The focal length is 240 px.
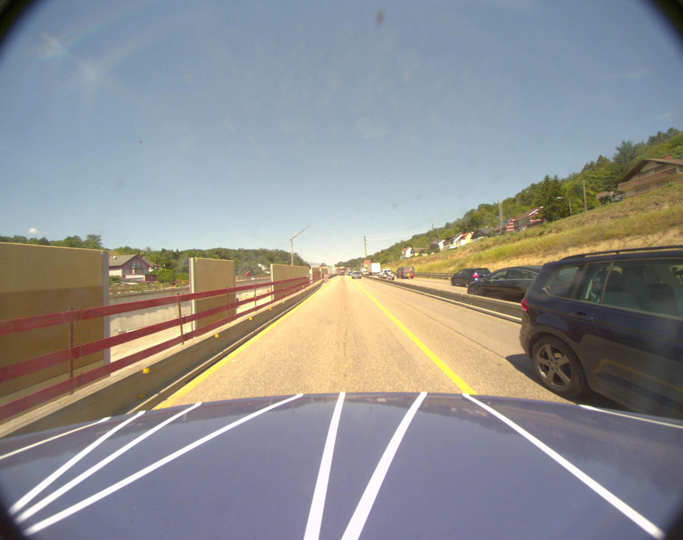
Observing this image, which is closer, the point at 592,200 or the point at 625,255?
the point at 625,255

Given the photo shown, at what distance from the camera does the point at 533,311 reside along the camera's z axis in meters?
3.17

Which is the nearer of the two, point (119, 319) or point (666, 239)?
point (119, 319)

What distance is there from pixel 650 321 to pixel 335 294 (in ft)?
47.7

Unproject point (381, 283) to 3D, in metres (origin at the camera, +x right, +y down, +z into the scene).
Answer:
(4.58, 1.24, 28.37)

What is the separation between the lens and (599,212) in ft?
121

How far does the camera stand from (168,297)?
133ft

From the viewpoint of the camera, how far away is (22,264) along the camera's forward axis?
6333 millimetres

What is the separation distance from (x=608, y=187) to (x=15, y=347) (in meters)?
94.7

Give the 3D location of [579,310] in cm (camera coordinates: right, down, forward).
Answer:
(246, 39, 250)

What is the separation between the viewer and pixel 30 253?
649 cm

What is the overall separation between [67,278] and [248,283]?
69130 mm

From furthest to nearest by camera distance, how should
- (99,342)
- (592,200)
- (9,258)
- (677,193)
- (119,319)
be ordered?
(592,200)
(677,193)
(99,342)
(9,258)
(119,319)

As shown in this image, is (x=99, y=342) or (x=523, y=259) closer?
(x=99, y=342)

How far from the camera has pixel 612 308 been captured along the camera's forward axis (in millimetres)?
3427

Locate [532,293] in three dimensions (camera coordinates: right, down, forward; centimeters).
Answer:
(266, 29, 337)

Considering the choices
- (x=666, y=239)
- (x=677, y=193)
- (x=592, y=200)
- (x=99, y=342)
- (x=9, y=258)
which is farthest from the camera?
(x=592, y=200)

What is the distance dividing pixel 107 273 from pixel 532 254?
32443 millimetres

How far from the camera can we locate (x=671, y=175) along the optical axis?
138 ft

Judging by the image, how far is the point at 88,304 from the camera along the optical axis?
7.89 meters

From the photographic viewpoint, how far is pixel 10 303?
6048 millimetres

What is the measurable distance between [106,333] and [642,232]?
3070 cm

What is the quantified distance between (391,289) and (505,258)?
17.9 meters
